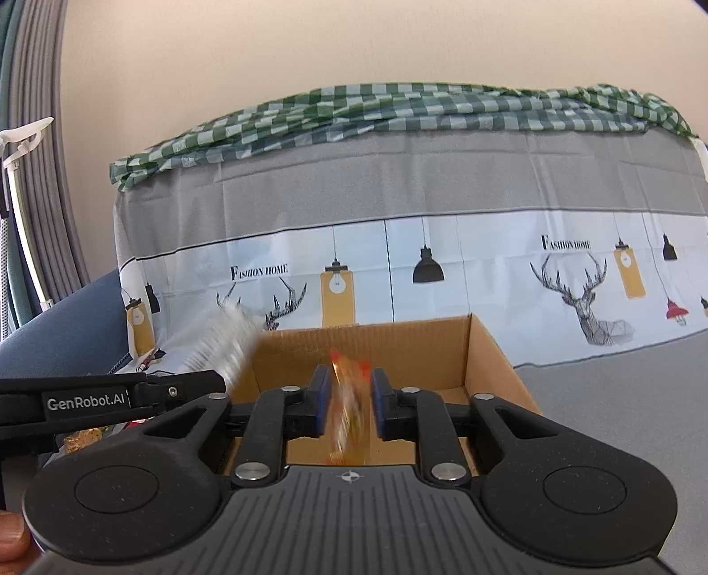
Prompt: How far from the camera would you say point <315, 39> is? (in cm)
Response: Roughly 68 centimetres.

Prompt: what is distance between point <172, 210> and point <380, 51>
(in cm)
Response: Roughly 63 centimetres in a straight line.

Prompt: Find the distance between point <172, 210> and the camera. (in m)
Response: Looks like 0.64 metres.

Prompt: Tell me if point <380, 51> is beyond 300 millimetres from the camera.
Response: yes

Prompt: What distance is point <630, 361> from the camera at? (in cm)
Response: It's 40 centimetres away.

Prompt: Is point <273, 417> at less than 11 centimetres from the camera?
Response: yes

